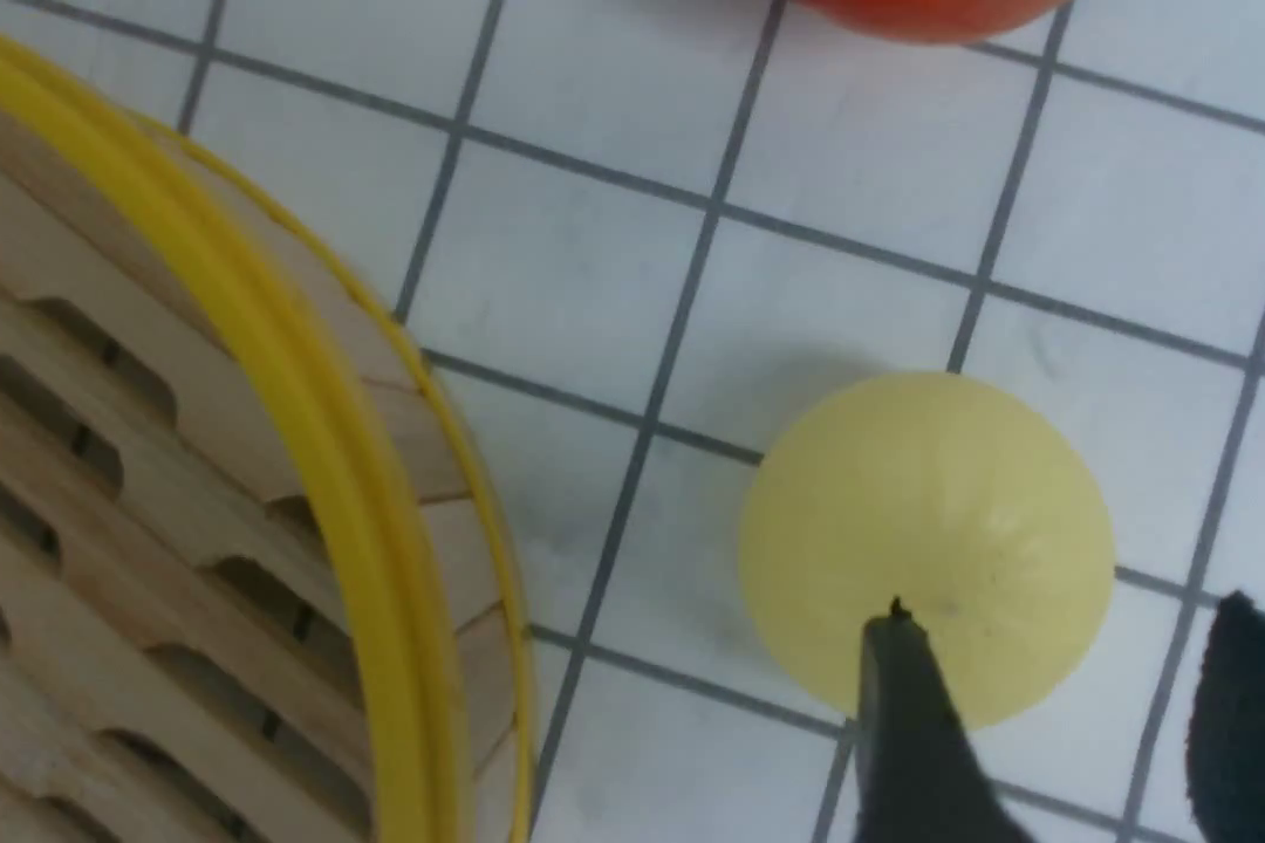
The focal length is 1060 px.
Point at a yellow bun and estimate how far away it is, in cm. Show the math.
Pixel: (925, 501)
Endpoints: (741, 526), (1113, 569)
Apparent size = √((1113 − 741)² + (569 − 526)²) = 374 px
True size ≈ 5.4 cm
Distance from the camera = focal length × true size / apparent size = 1060 × 5.4 / 374 = 15.3 cm
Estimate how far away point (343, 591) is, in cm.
12.3
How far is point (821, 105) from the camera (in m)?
0.19
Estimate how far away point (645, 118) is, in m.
0.19
